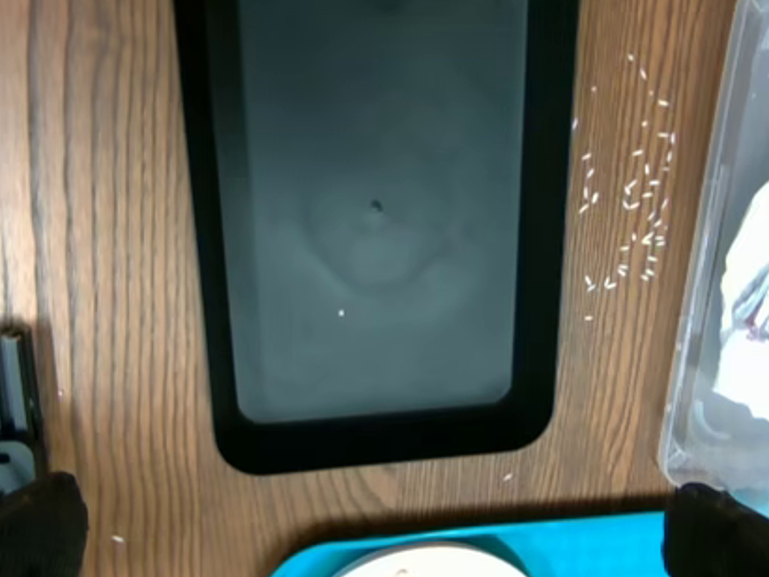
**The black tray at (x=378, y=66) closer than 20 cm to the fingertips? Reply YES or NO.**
NO

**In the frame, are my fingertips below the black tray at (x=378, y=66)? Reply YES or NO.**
YES

